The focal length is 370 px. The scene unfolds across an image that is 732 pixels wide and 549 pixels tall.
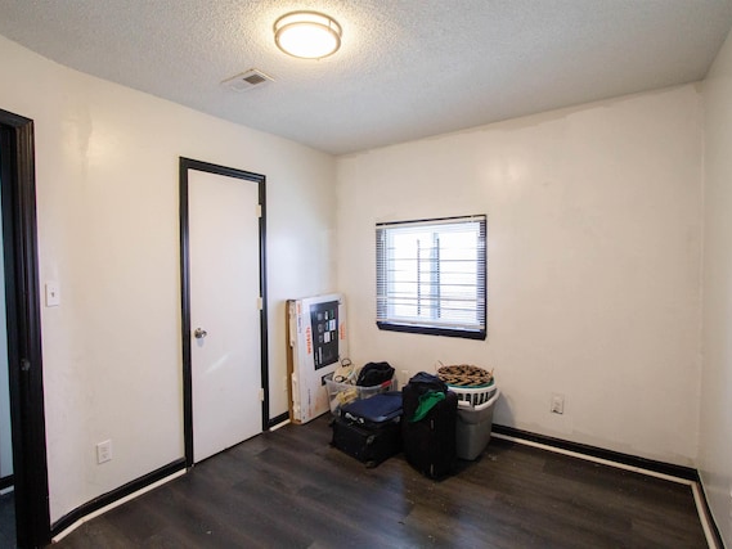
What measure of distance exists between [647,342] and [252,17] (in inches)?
113

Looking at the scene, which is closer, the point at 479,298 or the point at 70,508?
the point at 70,508

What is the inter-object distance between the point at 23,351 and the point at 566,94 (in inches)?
132

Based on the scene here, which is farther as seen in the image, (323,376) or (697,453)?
(323,376)

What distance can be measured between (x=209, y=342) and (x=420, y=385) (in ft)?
4.97

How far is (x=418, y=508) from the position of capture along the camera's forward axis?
83.4 inches

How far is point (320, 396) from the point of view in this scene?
3.40m

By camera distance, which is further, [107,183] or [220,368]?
[220,368]

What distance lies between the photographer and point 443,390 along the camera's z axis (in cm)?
248

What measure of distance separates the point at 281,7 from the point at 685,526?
3.13 metres

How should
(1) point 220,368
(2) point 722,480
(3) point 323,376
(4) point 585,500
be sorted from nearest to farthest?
(2) point 722,480, (4) point 585,500, (1) point 220,368, (3) point 323,376

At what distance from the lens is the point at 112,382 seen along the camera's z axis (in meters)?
2.12

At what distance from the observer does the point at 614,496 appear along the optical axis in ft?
7.21

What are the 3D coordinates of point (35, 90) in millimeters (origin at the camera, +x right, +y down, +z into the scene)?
(-1632, -907, 1796)

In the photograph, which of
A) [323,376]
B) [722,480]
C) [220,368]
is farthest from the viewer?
[323,376]

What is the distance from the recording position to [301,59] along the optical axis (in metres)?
1.94

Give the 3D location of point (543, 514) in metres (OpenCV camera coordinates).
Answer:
(0.97, 1.31, 2.06)

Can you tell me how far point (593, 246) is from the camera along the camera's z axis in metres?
2.58

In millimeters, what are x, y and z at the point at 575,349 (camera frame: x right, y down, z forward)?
(1474, 526, 2665)

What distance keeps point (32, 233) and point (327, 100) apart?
1.79 metres

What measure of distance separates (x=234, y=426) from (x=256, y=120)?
7.63 feet

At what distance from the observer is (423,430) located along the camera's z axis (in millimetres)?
2419

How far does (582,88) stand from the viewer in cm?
233
